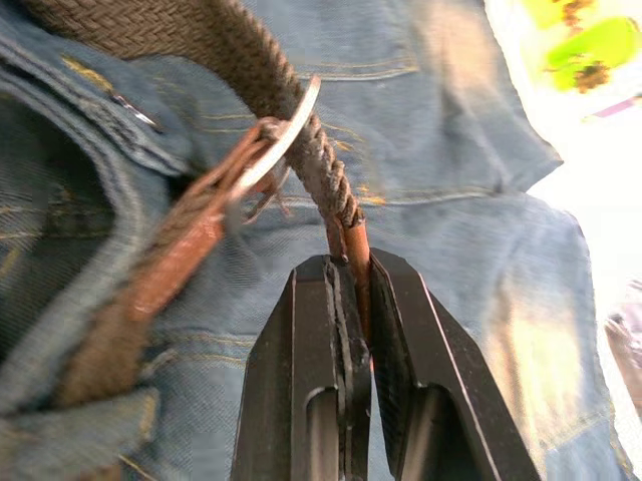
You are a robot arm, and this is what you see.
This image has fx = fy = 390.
| the surface at (529, 238) to the silver buckle located at (286, 129) dist (metres) | 0.244 |
| camera range to the silver buckle located at (286, 129) (metres) | 0.087 |
| the surface at (187, 22) vs the surface at (100, 257) nearer | surface at (100, 257) |
| the surface at (529, 238) depth value (metres) | 0.276 |
| the surface at (300, 367) distance from viewpoint (metres) | 0.060 |
| farther one between the surface at (26, 174) and the surface at (202, 34) | surface at (202, 34) |
